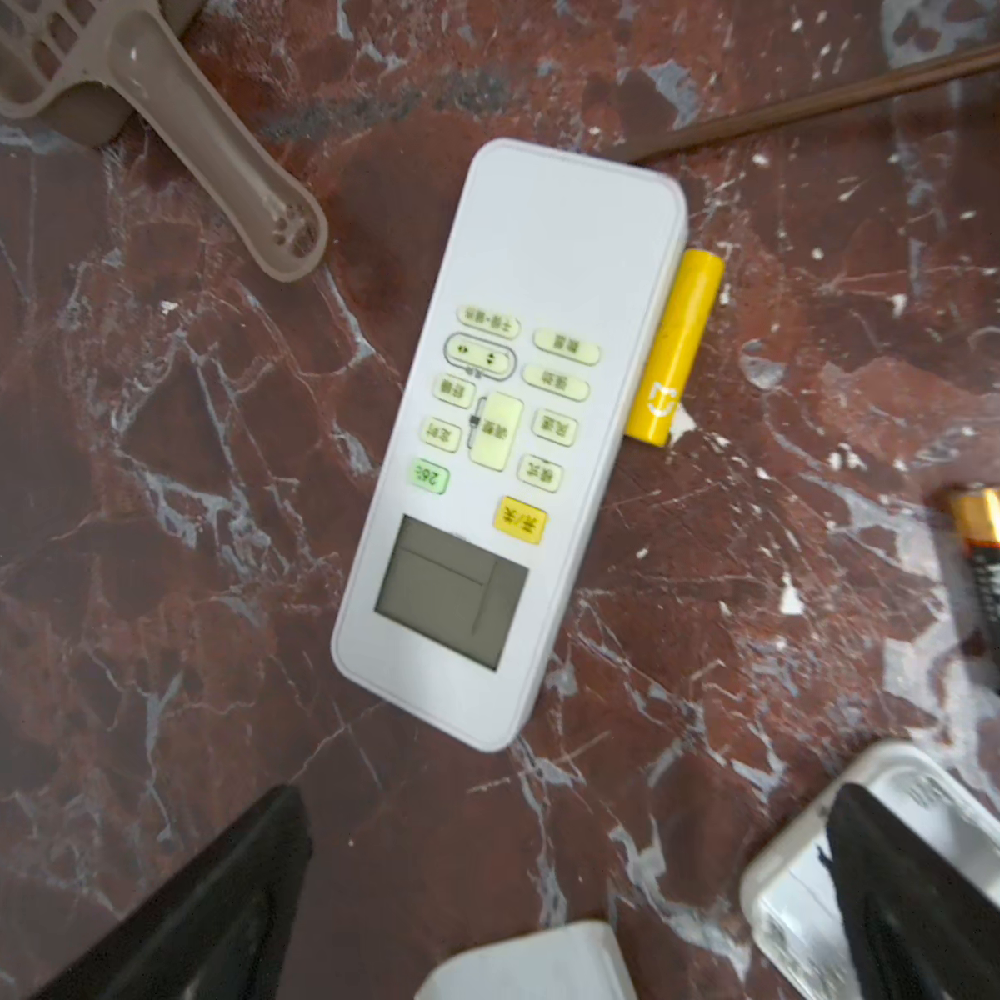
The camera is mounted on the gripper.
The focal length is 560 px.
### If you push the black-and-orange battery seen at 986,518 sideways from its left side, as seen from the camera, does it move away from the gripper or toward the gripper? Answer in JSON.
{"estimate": "away from the gripper"}

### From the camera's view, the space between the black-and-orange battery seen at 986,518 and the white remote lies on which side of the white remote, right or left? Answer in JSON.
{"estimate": "right"}

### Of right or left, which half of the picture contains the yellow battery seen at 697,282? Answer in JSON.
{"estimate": "right"}

